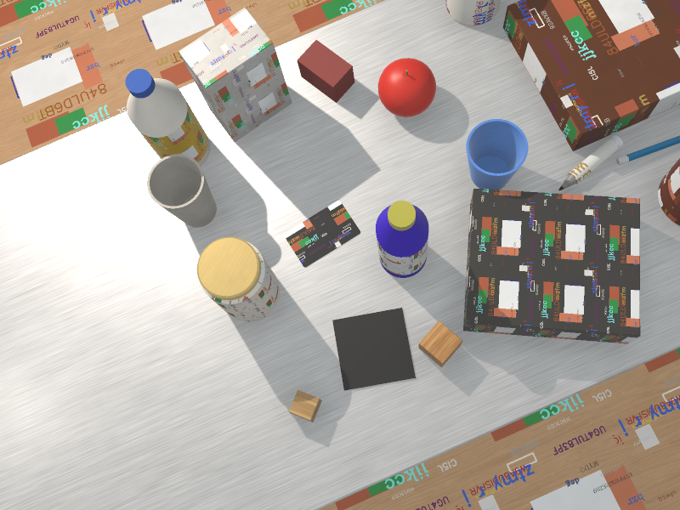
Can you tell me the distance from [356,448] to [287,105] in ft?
1.51

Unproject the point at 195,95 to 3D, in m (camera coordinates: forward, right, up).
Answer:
(1.095, -0.198, 0.219)

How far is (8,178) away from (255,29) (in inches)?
16.34

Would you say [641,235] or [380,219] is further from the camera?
[641,235]

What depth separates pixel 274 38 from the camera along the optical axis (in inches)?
72.10

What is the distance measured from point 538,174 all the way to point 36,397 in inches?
27.43

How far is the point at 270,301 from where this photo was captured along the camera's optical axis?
0.97 m

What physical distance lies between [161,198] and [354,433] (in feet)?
1.22

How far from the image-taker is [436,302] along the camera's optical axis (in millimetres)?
991

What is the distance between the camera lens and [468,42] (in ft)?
3.55

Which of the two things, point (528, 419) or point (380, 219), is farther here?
point (528, 419)

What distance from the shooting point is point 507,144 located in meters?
0.99

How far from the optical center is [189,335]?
100.6 cm

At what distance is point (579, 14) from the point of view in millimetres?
1019

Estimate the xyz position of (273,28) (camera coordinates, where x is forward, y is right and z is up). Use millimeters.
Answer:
(1839, -154, 522)

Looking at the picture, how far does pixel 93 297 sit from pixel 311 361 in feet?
0.98

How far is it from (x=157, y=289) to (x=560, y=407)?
89.2 cm

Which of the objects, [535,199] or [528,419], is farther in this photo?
[528,419]

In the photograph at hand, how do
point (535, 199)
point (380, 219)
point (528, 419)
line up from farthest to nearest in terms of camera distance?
1. point (528, 419)
2. point (535, 199)
3. point (380, 219)

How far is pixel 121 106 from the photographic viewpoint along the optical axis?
1.82m

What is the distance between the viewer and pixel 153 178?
0.96m

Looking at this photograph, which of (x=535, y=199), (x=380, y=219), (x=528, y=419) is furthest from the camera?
(x=528, y=419)

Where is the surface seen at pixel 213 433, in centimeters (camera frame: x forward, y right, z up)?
(97.1, -15.4, -21.7)
